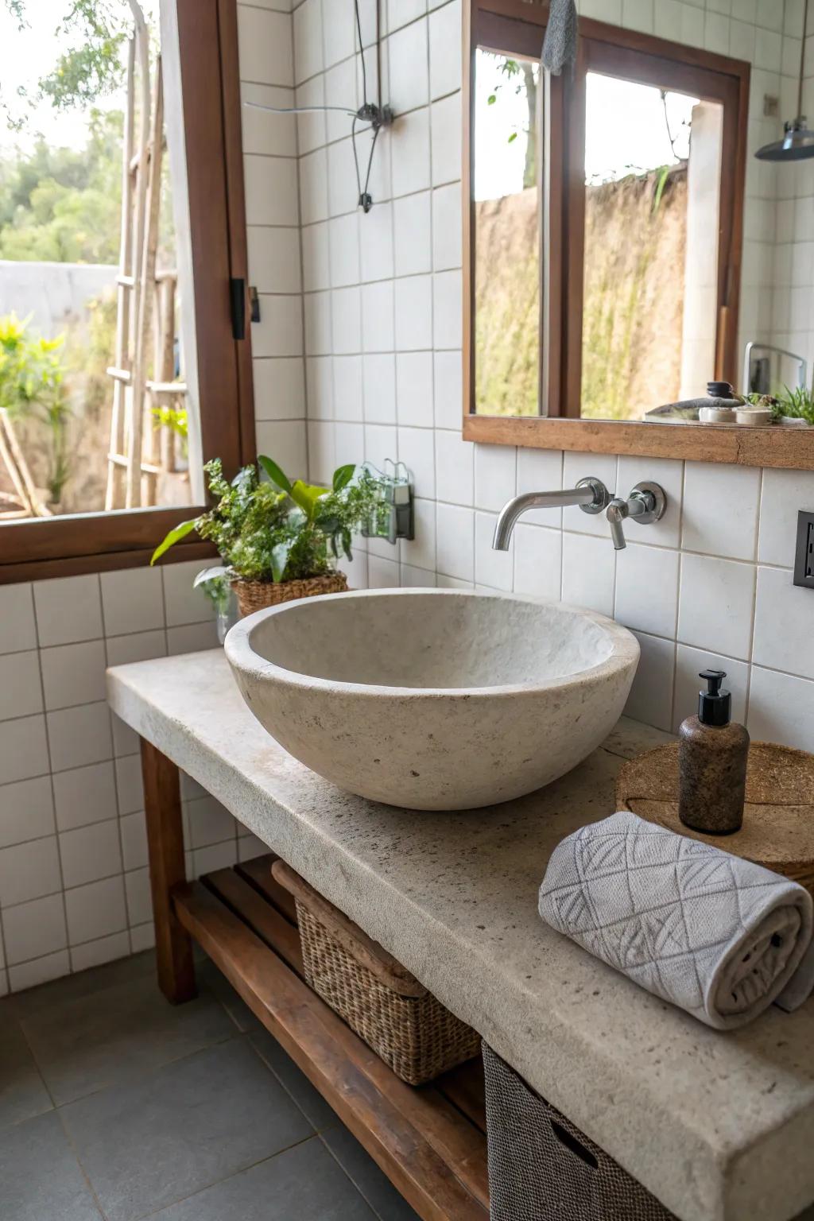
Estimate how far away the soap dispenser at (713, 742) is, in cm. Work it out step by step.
Edge pixels: (715, 669), (712, 836)
Physical size ≈ 16.1 cm
Apparent size = sqrt((715 - 712)^2 + (836 - 669)^2) = 167 px
Focal length ≈ 980 px
Distance = focal length * physical size / apparent size = 980 * 16.1 / 167 = 94.5 cm
